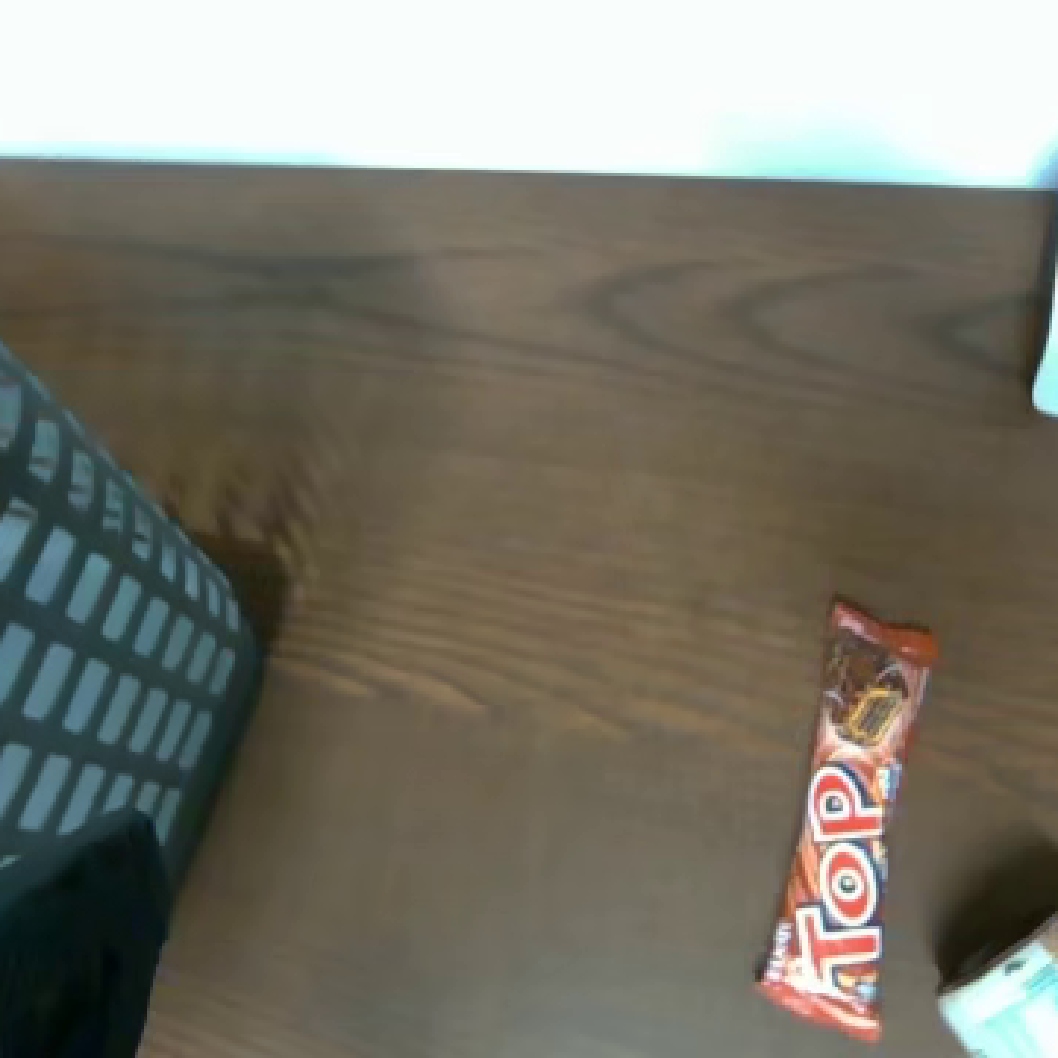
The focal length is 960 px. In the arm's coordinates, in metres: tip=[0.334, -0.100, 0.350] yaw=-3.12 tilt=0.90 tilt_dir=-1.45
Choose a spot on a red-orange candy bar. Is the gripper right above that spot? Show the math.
Red-orange candy bar: pixel (827, 936)
Going straight down, the gripper lands at: (705, 954)
Offset right in the image ≈ 0.051 m
Offset up in the image ≈ 0.007 m
Image right, in the arm's axes = (cos(yaw), sin(yaw)) = (cos(-3.12), sin(-3.12)) = (-1.000, -0.022)
Image up, in the arm's axes = (-sin(yaw), cos(yaw)) = (0.022, -1.000)
Move = offset right × image right + offset up × image up = 0.051 × (-1.000, -0.022) + 0.007 × (0.022, -1.000) = (-0.051, -0.008) m
New position = tip + move = (0.334, -0.100) + (-0.051, -0.008) = (0.283, -0.108) m
Length of the move = √((-0.051)² + (-0.008)²) = 0.052 m
Lined up (within 0.02 m)? 0.052 ≥ 0.02, so no
